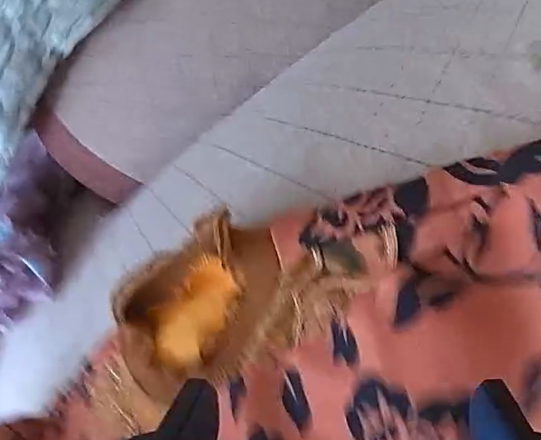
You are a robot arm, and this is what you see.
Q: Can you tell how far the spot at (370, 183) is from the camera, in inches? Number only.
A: 9.2
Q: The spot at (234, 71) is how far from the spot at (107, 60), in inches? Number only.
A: 4.3
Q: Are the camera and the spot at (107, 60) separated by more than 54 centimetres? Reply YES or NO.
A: NO
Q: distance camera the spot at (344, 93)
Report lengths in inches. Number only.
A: 11.6
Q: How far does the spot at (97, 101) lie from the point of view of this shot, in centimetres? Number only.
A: 41.4
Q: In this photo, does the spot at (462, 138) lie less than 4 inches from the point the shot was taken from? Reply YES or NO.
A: NO
